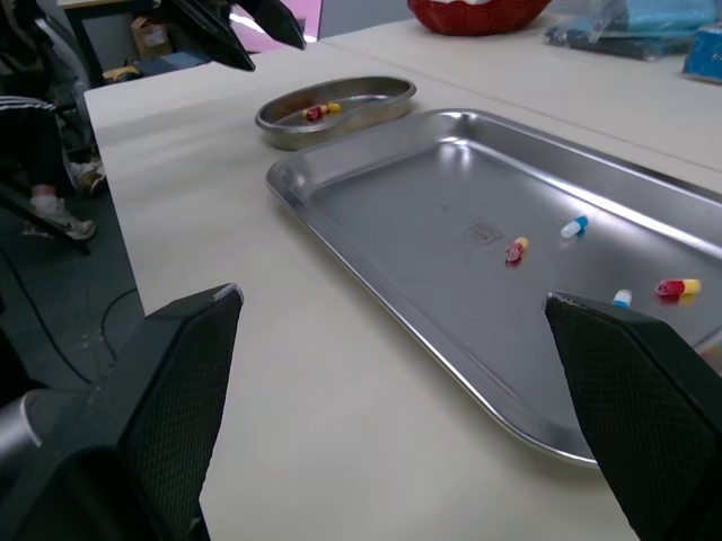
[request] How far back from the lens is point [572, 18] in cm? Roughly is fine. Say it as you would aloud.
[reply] Sixty-one centimetres
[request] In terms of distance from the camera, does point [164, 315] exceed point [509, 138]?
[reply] No
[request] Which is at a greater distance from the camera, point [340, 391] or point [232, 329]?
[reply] Point [340, 391]
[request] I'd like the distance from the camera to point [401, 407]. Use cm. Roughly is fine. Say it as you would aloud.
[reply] Nineteen centimetres
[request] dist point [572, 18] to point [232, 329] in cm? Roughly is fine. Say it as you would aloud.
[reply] Seventy-two centimetres
